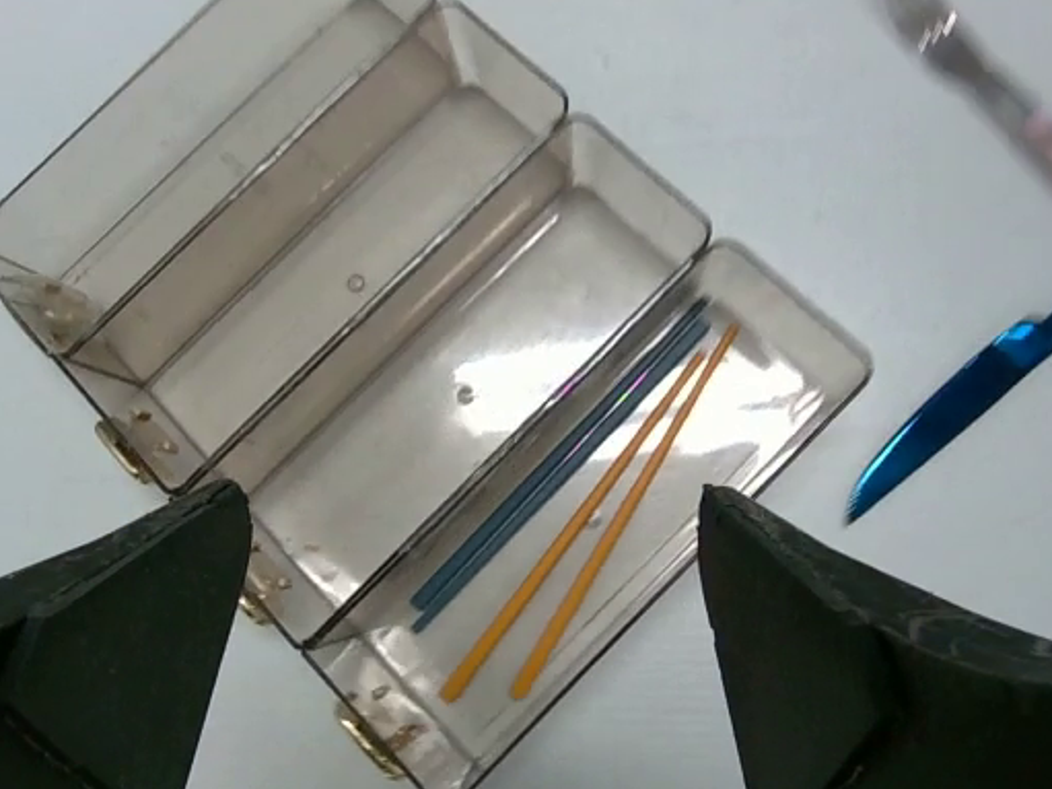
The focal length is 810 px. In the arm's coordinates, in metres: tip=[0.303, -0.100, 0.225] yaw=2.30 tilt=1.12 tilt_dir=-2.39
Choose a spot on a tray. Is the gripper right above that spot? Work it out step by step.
Tray: at (536, 81)
Spot straight below the gripper: (519, 558)
Error right in the picture ≈ 0.010 m
Error up in the picture ≈ 0.192 m
Picture right, in the arm's axes = (cos(yaw), sin(yaw)) = (cos(2.30), sin(2.30)) = (-0.666, 0.746)
Picture up, in the arm's axes = (-sin(yaw), cos(yaw)) = (-0.746, -0.666)
Move = error right × picture right + error up × picture up = 0.010 × (-0.666, 0.746) + 0.192 × (-0.746, -0.666) = (-0.150, -0.120) m
Goal = tip + move = (0.303, -0.100) + (-0.150, -0.120) = (0.153, -0.220) m
Distance to move = √((-0.150)² + (-0.120)²) = 0.192 m
Lined up (within 0.02 m)? 0.192 ≥ 0.02, so no
